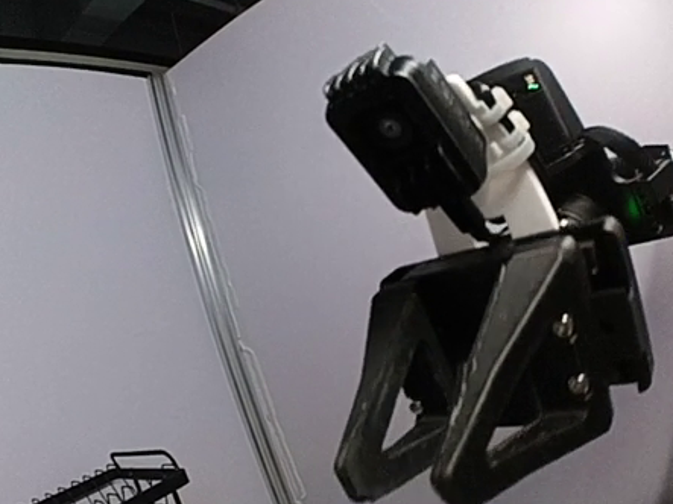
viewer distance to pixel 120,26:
2794 mm
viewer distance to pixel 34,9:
2588 mm
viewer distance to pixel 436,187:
165 mm
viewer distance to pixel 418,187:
168 mm
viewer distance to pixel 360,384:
151 mm
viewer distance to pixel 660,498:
529 mm
